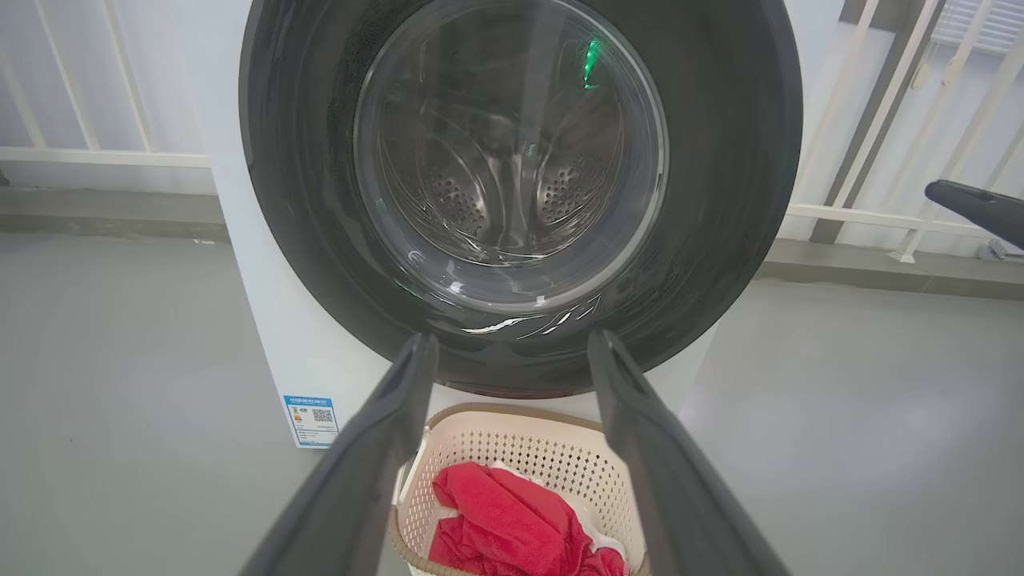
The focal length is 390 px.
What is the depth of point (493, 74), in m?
0.372
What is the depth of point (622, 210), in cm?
42.4
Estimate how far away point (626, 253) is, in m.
0.429
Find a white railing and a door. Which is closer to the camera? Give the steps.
White railing: at (880, 216), depth ≈ 138.8 cm
Door: at (719, 201), depth ≈ 36.4 cm
Depths: 36.4 < 138.8
Closer: door
